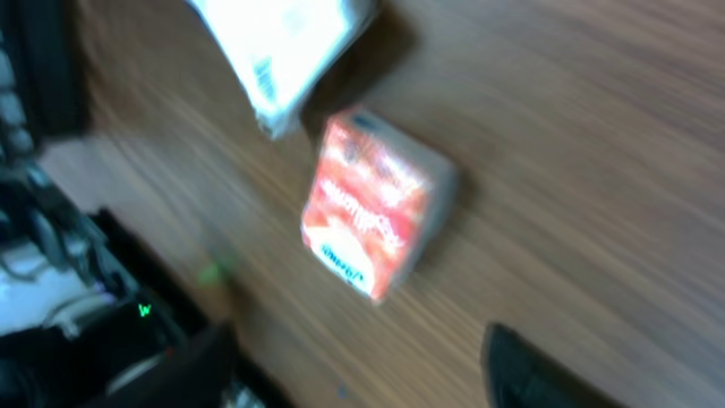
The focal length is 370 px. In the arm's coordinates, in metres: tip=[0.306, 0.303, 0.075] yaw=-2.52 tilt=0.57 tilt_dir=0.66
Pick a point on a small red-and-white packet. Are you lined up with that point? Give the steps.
Small red-and-white packet: pixel (383, 186)
Where the gripper would land: (468, 209)
Error right in the image ≈ -0.028 m
Error up in the image ≈ 0.015 m
Image right, in the arm's axes = (cos(yaw), sin(yaw)) = (cos(-2.52), sin(-2.52)) = (-0.813, -0.582)
Image up, in the arm's axes = (-sin(yaw), cos(yaw)) = (0.582, -0.813)
Move = error right × image right + error up × image up = -0.028 × (-0.813, -0.582) + 0.015 × (0.582, -0.813) = (0.031, 0.004) m
New position = tip + move = (0.306, 0.303) + (0.031, 0.004) = (0.337, 0.307) m
Distance to move = √(0.031² + 0.004²) = 0.031 m
Lined up (within 0.02 m)? 0.031 ≥ 0.02, so no
